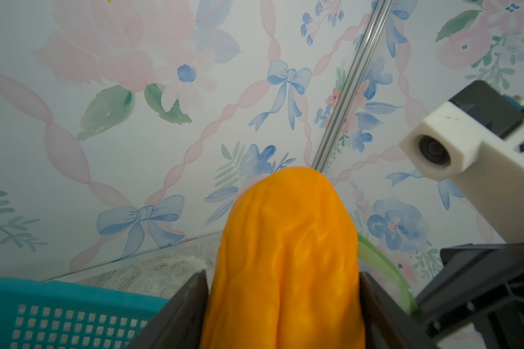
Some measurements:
Input: need to line the fingers up with the teal basket near <26, 314>, which way, left or right?
Output: left
Input: how much further forward from the gripper tips to the teal basket near <26, 314>
Give it in centimeters.
Output: Roughly 7.0 centimeters.
Input: wrist cam: the teal basket near <26, 314> above or below the jaws' center line, how far
Give it in centimeters.
Output: Target offset 14.8 centimeters down.
